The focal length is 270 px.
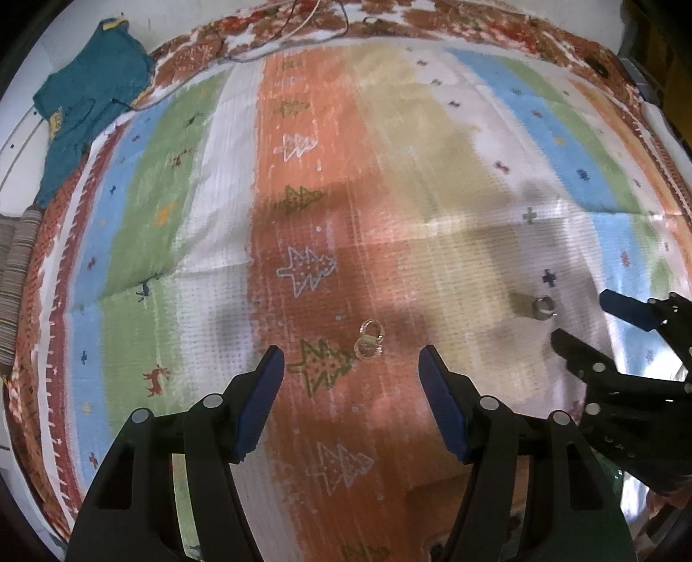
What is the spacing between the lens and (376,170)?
21.1cm

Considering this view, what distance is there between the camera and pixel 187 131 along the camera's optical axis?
0.253 m

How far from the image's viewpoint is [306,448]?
0.140 metres

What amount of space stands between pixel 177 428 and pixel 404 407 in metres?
0.130

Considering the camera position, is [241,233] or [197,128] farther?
[197,128]

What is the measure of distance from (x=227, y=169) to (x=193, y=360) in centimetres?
17.8

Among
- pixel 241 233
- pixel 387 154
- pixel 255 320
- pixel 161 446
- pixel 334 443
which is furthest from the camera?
pixel 387 154

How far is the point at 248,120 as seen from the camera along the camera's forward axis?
0.802 feet

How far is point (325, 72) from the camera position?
10.67 inches

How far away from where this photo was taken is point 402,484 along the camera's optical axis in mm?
134

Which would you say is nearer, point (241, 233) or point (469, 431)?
point (469, 431)

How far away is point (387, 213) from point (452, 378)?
0.457 ft

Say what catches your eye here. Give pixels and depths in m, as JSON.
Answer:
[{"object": "earrings", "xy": [369, 340], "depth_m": 0.168}, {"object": "striped cloth", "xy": [389, 173], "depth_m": 0.209}]

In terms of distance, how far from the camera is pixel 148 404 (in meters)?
0.151

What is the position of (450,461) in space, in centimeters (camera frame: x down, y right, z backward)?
(11.6, 6.6, -13.9)

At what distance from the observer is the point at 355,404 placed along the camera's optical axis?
6.02 inches

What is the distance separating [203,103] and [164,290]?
28.7 cm

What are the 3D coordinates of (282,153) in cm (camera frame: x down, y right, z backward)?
(-12.4, -6.5, -22.4)
